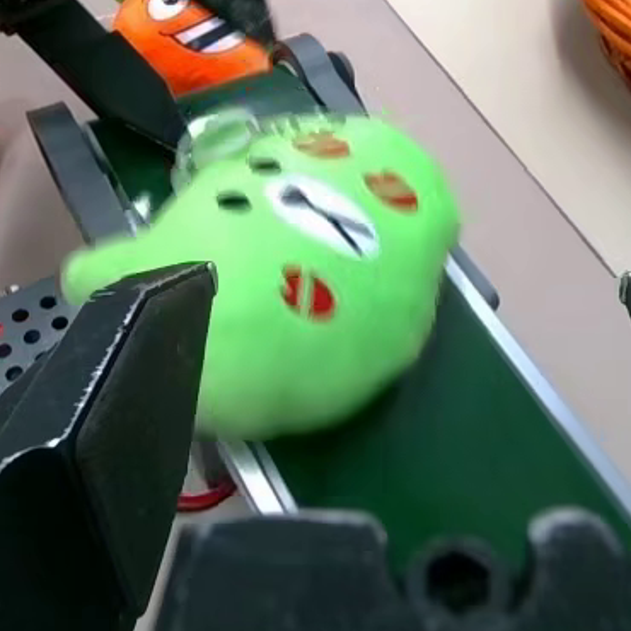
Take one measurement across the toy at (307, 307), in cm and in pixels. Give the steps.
True span ≈ 8.8 cm
Edge pixels: (201, 162), (372, 396)
Span in pixels = √((372 - 201)² + (396 - 162)²) = 290 px
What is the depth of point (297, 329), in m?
0.168
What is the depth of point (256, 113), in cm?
25.3
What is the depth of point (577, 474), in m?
0.192
